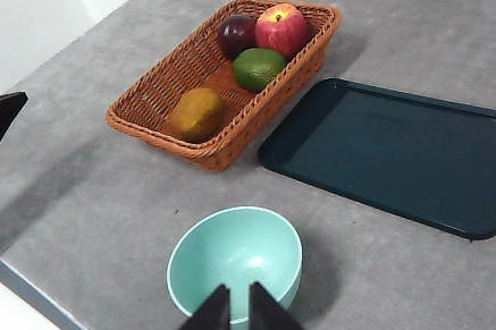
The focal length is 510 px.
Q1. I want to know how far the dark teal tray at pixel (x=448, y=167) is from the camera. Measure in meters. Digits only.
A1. 0.510

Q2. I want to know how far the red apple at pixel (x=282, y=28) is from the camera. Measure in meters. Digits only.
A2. 0.642

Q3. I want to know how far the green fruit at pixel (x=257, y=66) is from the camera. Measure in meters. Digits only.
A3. 0.631

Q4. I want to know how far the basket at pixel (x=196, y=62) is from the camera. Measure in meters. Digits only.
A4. 0.712

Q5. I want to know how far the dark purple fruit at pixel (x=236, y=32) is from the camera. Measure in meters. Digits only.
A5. 0.682

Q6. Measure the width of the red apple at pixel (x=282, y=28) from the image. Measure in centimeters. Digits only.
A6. 6.8

